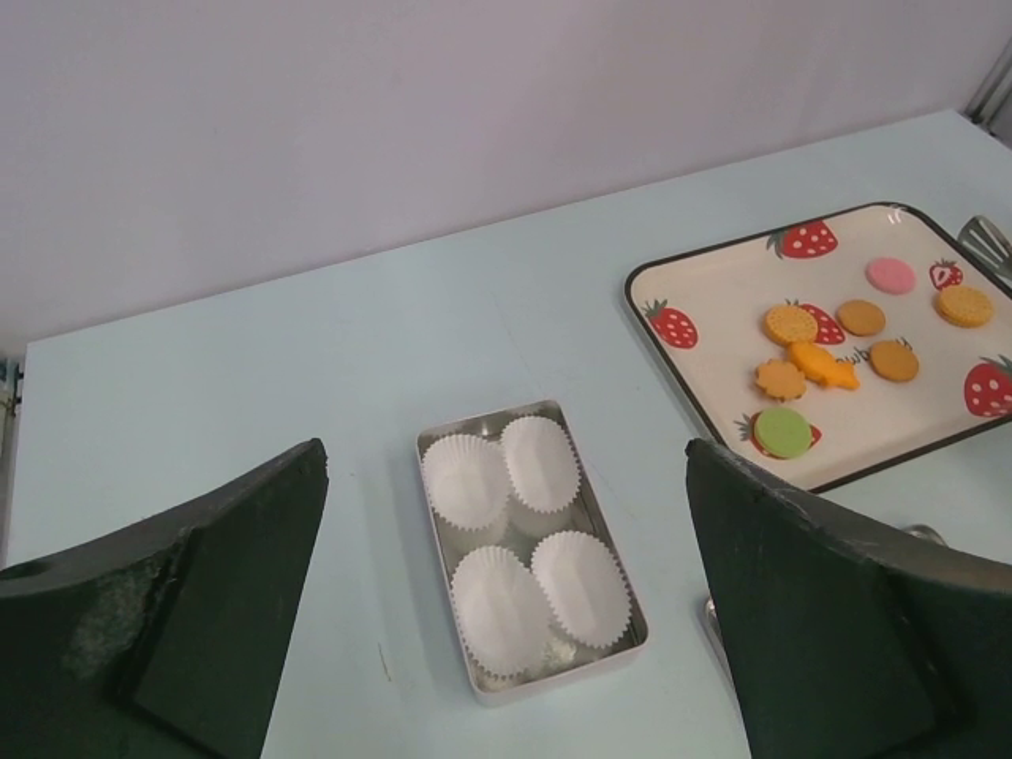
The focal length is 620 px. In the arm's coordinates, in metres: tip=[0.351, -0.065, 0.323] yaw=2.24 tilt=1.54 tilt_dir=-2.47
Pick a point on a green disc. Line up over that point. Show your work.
Green disc: at (781, 430)
Going straight down, the gripper lands at: (519, 700)
Offset right in the picture ≈ 0.216 m
Offset up in the picture ≈ 0.199 m
Picture right, in the arm's axes = (cos(yaw), sin(yaw)) = (cos(2.24), sin(2.24)) = (-0.620, 0.784)
Picture up, in the arm's axes = (-sin(yaw), cos(yaw)) = (-0.784, -0.620)
Move = offset right * picture right + offset up * picture up = 0.216 * (-0.620, 0.784) + 0.199 * (-0.784, -0.620) = (-0.290, 0.046) m
Goal = tip + move = (0.351, -0.065) + (-0.290, 0.046) = (0.061, -0.019) m
Length of the move = sqrt((-0.290)^2 + 0.046^2) = 0.294 m
Lined up before the move (within 0.02 m)? 0.294 >= 0.02, so no
